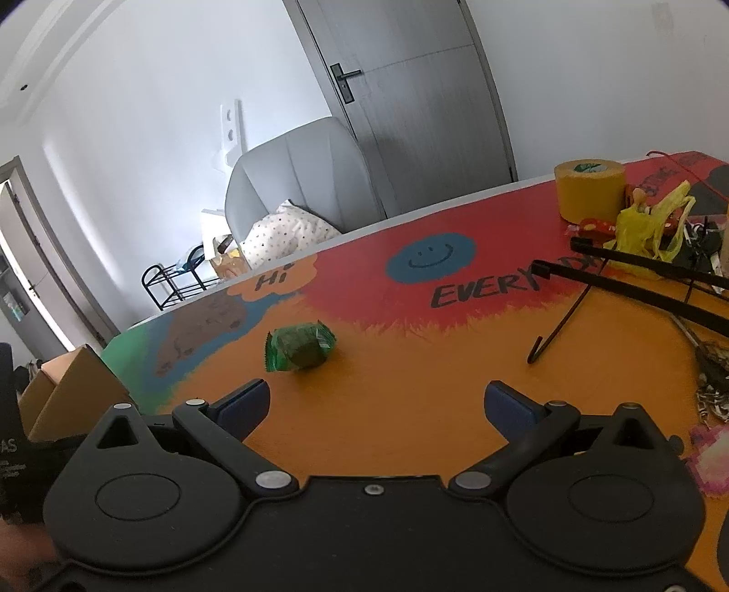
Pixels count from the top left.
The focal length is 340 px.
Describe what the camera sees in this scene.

A black gripper is held over a brightly painted table with orange, red, blue and green areas and some hand-painted writing. A small green packet lies on the table, with a roll of tape and assorted clutter to the right. A grey chair stands behind the table, in front of a white wall and a grey door.

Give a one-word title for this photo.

Workspace

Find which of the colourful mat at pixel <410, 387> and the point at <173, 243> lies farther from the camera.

point at <173, 243>

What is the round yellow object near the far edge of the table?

A roll of tape

